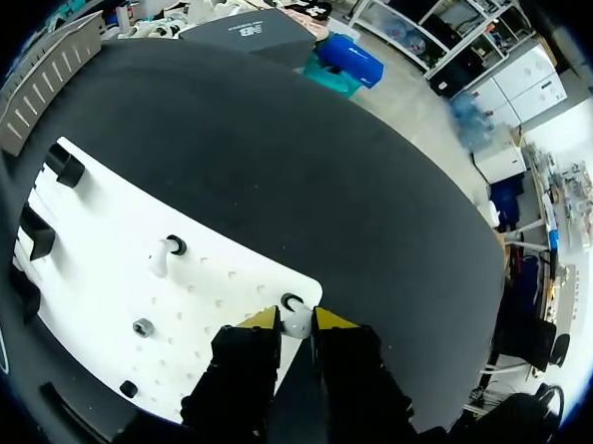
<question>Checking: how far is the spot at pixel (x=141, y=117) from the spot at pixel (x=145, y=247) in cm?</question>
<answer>12.0 centimeters</answer>
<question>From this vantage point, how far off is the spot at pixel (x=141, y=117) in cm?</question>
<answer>13.2 centimeters</answer>
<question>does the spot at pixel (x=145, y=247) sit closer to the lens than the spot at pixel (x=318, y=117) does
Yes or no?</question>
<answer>Yes</answer>
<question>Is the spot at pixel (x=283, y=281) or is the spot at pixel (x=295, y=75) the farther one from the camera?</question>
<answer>The spot at pixel (x=295, y=75)</answer>
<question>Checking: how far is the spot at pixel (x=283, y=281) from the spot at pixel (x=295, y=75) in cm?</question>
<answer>20.5 centimeters</answer>
